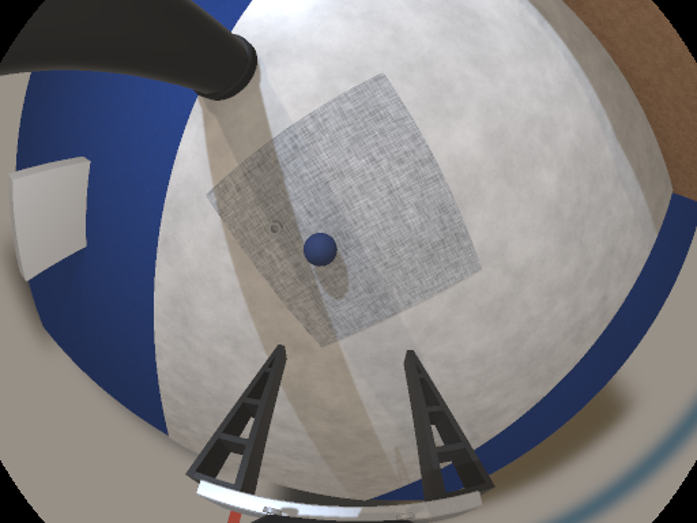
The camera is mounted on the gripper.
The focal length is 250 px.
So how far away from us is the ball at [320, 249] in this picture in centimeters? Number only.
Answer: 27.2
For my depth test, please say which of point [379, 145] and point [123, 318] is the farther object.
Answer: point [123, 318]
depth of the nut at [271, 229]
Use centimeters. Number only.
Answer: 29.8
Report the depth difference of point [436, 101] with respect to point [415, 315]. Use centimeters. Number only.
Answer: -11.3
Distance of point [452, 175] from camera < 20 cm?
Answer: Nope.
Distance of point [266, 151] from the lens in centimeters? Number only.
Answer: 26.6
